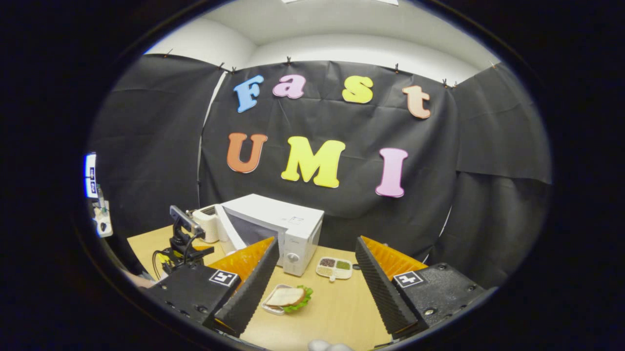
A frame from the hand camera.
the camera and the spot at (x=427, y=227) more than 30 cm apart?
Yes.
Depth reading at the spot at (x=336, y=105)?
About 87.0 cm.
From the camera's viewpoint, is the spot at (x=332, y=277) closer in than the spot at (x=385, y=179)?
Yes.
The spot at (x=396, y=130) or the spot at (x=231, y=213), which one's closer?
The spot at (x=231, y=213).
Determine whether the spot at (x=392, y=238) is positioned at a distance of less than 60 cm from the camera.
No.
